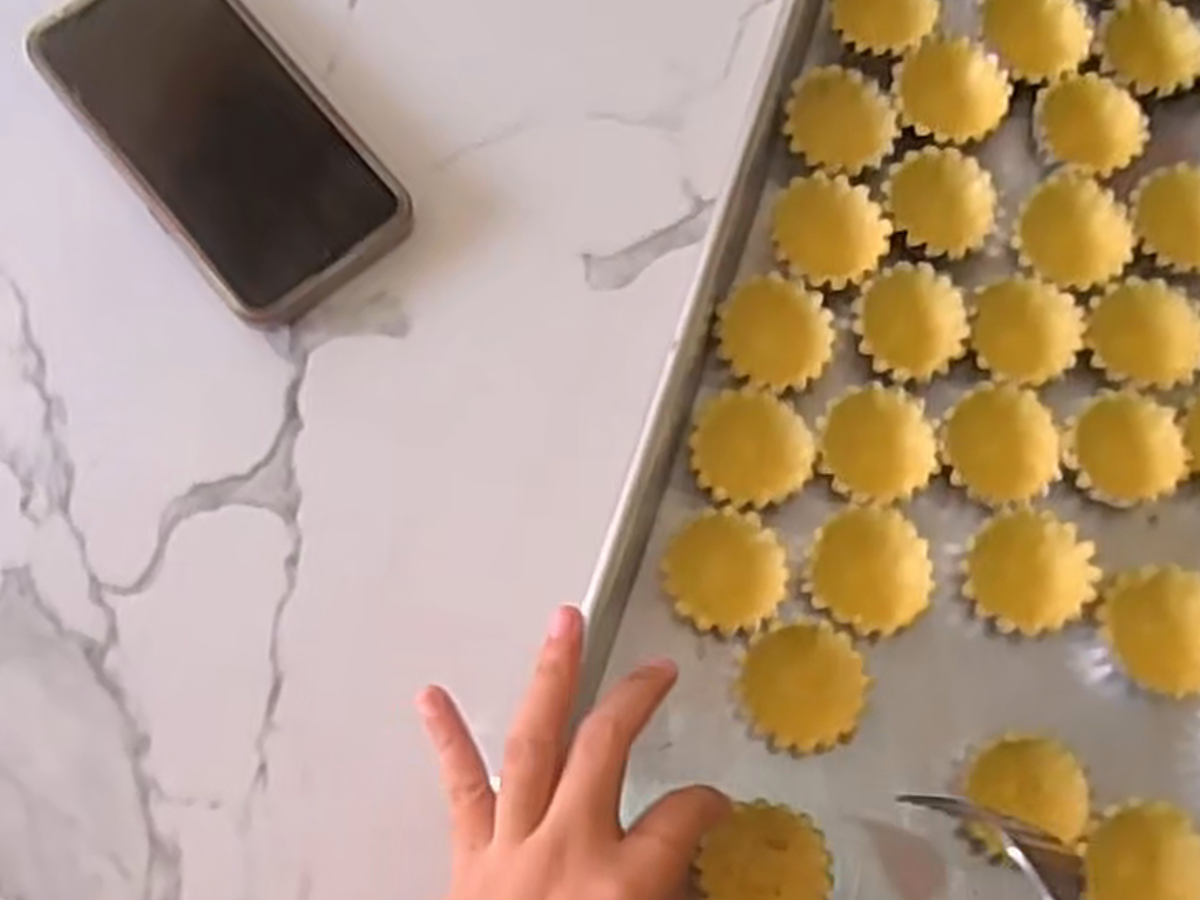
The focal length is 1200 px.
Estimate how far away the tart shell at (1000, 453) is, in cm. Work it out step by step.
Endpoints: (995, 383), (995, 509)
Real size ≈ 4.7 cm
Apparent size = 509 − 383 = 126 px
Depth = focal length × real size ÷ apparent size = 1200 × 4.7 ÷ 126 = 44.8 cm
